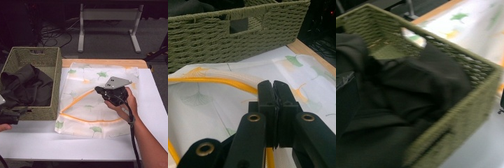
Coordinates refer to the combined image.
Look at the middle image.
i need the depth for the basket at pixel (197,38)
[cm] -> Around 24.8 centimeters
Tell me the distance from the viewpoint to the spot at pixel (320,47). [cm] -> Around 171.7 centimeters
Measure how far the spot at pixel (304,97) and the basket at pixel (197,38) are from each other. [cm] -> Around 22.9 centimeters
